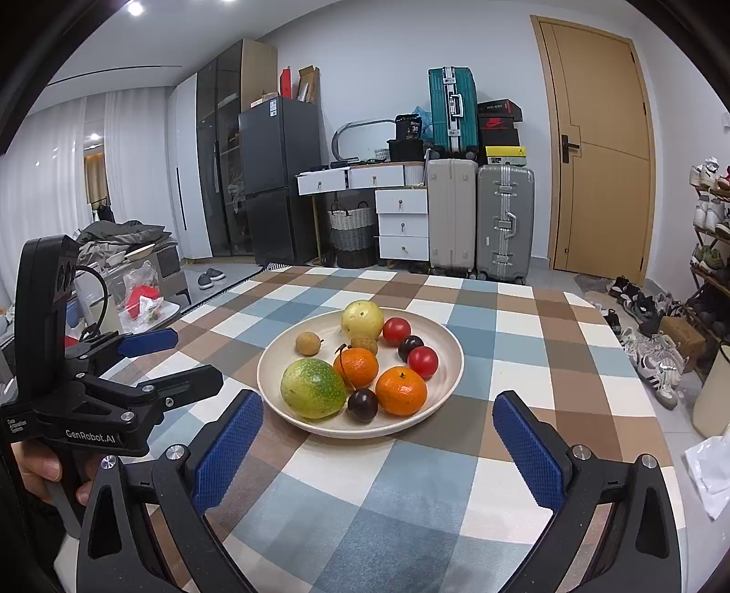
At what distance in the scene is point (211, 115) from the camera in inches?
87.17

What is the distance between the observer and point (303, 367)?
0.228 meters

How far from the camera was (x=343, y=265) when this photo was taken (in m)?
2.308

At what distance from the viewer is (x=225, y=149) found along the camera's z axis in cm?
238.5

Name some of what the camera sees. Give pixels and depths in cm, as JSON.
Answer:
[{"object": "cream plate", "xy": [437, 337], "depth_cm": 32.9}]

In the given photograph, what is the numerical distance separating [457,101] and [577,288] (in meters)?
1.602

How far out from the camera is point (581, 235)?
1842mm

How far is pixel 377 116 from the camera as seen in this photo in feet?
7.245

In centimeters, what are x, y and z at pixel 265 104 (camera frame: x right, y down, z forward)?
(-102.9, -191.4, 185.6)

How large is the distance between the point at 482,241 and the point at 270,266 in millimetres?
1907

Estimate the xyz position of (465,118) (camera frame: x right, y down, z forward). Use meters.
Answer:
(0.601, -1.356, 1.513)

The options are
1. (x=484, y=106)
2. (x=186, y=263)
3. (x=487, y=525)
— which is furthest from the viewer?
(x=186, y=263)

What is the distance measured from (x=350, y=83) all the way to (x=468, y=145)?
62.28 inches

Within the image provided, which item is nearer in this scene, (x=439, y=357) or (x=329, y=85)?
(x=439, y=357)

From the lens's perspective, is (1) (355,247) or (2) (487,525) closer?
(2) (487,525)

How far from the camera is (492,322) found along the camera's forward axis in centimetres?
38.9

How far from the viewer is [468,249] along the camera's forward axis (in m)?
1.843

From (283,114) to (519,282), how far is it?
7.842ft
